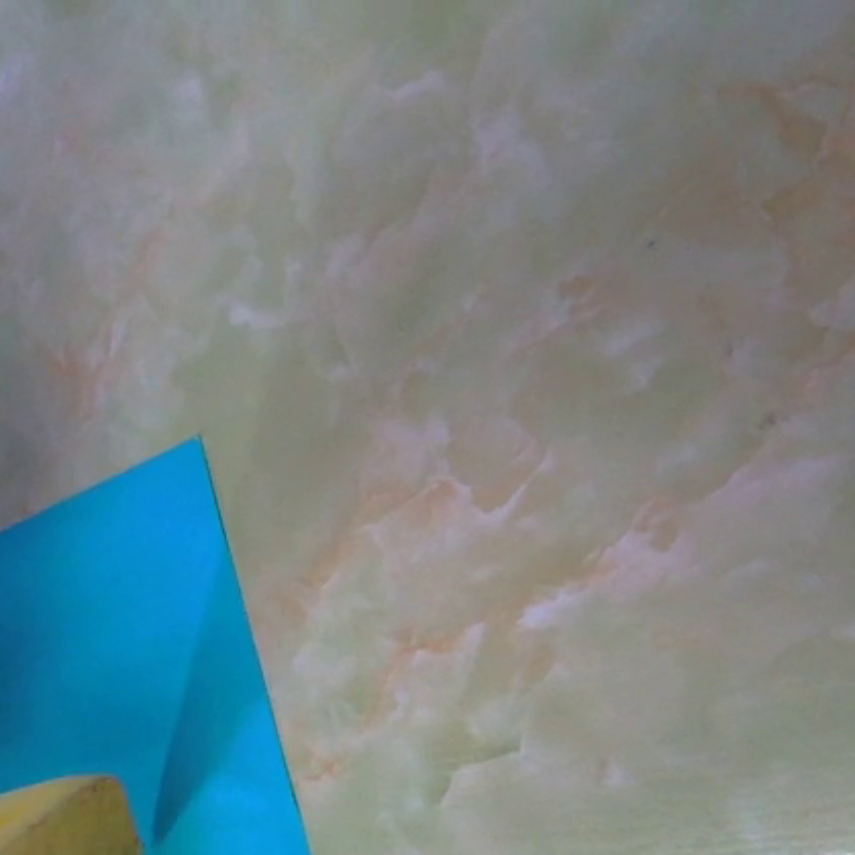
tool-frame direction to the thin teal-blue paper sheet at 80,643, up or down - down
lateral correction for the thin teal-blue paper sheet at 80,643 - 5.2in to the left
